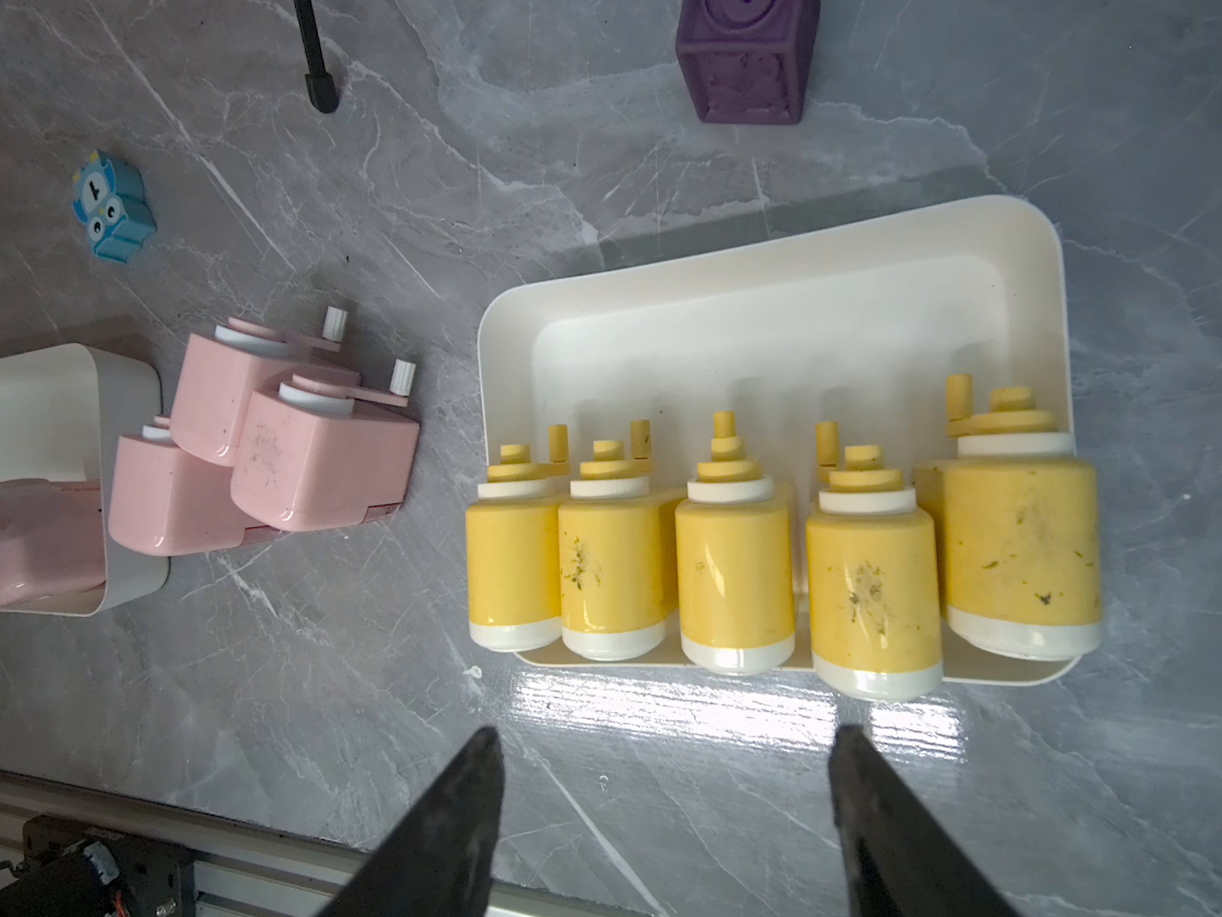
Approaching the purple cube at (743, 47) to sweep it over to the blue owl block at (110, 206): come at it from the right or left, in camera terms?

right

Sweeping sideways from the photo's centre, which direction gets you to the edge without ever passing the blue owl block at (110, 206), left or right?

right

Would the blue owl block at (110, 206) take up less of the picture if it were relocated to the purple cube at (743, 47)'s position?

no

